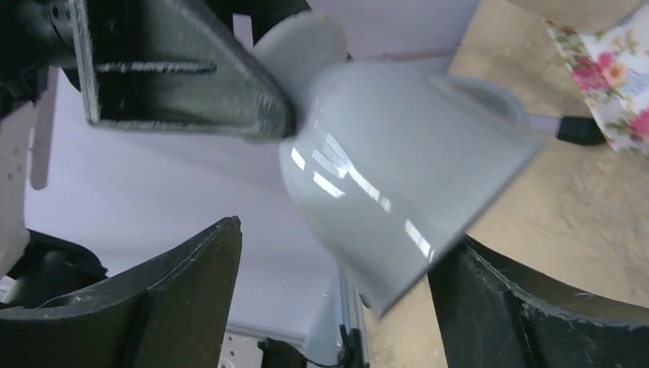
<question>How far from the camera would you say point 34,72 is? In centimeters, please. Reply in plain English.</question>
<answer>Point 34,72 lies at roughly 24.8 cm from the camera.</answer>
<question>How far from the camera would you say point 67,179 is? In centimeters, please. Reply in plain English.</question>
<answer>Point 67,179 lies at roughly 68.4 cm from the camera.</answer>
<question>How far from the camera would you say point 567,173 is? In centimeters, please. Reply in plain English.</question>
<answer>Point 567,173 lies at roughly 28.2 cm from the camera.</answer>
